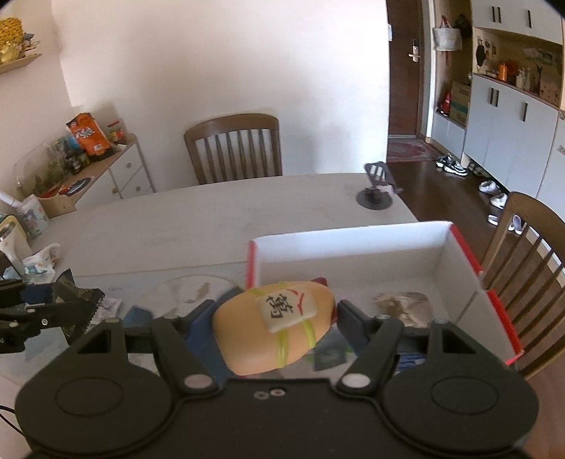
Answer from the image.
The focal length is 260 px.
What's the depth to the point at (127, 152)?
Maybe 1090 mm.
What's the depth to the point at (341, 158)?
Maybe 1331 mm.
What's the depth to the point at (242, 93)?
Maybe 1109 mm.
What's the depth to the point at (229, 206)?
Maybe 595 mm.
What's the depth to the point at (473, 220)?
Maybe 1623 mm.
